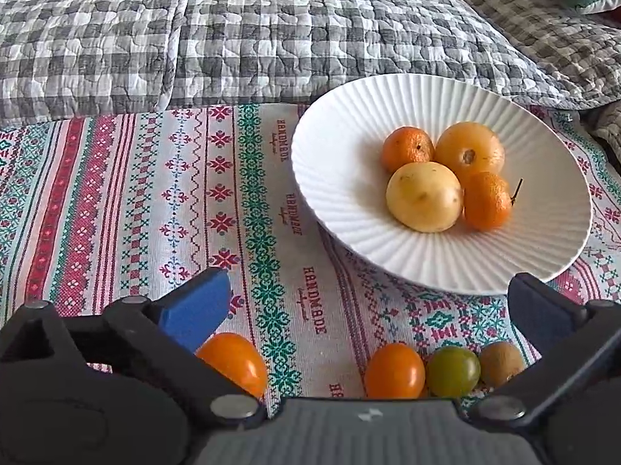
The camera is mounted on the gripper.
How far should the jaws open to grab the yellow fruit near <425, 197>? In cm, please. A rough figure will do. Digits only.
5
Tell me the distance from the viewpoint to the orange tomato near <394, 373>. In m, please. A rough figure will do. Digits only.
0.21
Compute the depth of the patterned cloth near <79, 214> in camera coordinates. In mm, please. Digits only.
266
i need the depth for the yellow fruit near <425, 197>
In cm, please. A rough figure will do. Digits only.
28
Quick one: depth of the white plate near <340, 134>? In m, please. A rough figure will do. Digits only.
0.33
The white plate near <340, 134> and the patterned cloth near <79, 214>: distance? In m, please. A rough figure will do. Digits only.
0.20
